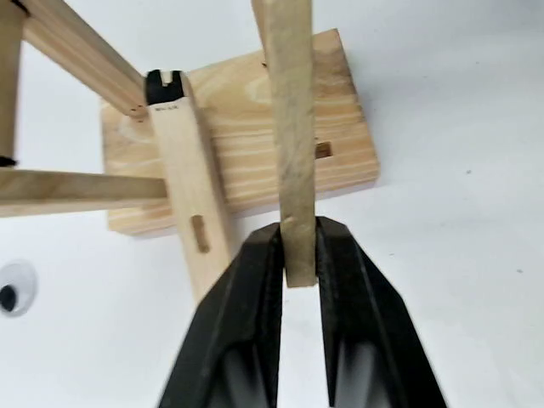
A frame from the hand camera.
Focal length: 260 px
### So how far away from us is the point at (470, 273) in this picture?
about 19.3 centimetres

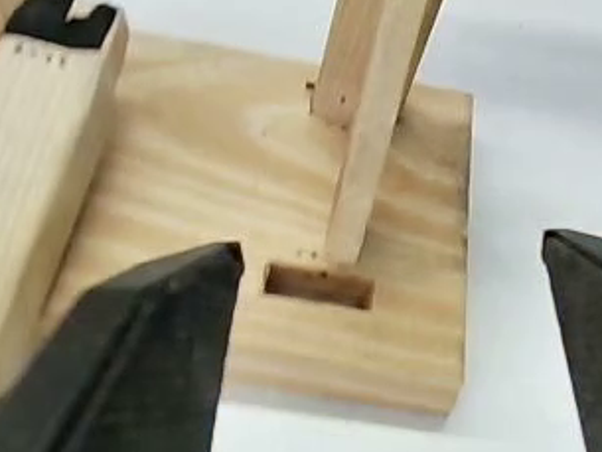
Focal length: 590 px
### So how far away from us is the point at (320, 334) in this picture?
about 19.2 centimetres

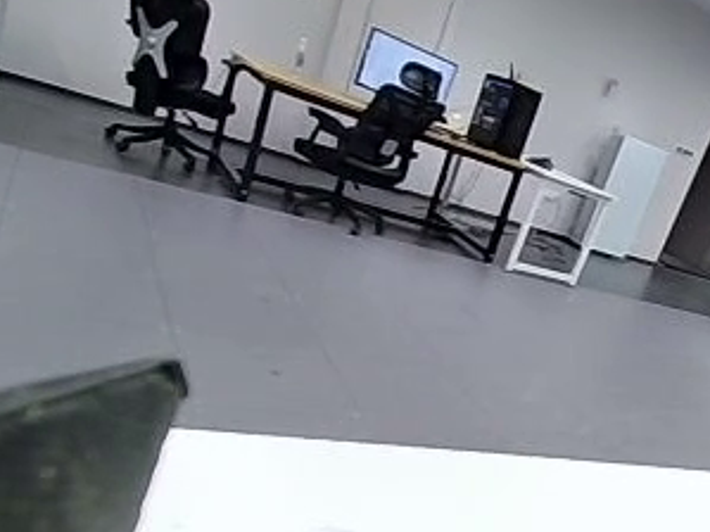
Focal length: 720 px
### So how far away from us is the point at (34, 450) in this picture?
about 7.0 centimetres

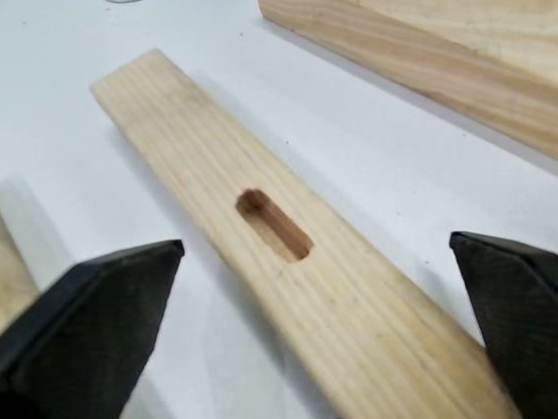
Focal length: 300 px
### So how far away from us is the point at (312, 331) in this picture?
about 8.1 centimetres

